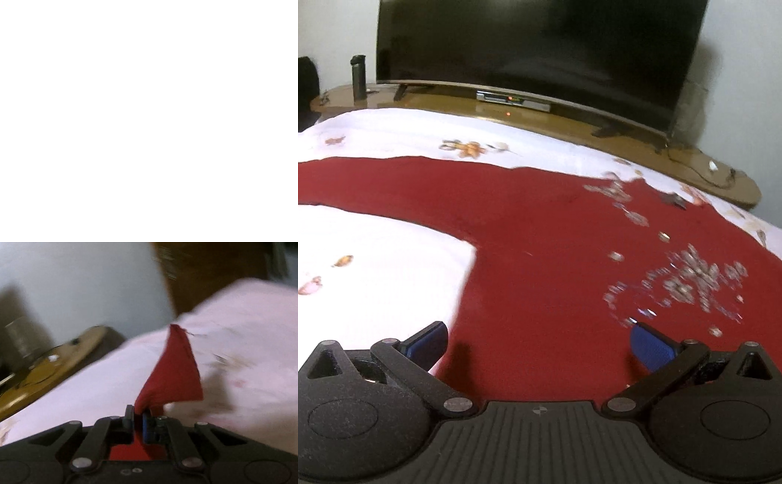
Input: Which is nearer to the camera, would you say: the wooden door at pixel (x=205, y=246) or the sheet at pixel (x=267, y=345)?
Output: the sheet
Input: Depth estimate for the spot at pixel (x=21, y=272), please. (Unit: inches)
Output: 29.9 inches
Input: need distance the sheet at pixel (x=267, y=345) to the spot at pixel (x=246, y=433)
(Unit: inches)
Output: 6.7 inches
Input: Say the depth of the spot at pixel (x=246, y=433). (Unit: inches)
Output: 6.9 inches
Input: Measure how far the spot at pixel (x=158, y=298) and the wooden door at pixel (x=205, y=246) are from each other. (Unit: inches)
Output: 17.8 inches
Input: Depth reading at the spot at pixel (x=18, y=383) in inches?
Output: 30.5 inches
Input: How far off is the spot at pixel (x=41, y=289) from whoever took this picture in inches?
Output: 33.3 inches
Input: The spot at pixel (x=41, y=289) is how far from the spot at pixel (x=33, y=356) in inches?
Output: 15.1 inches
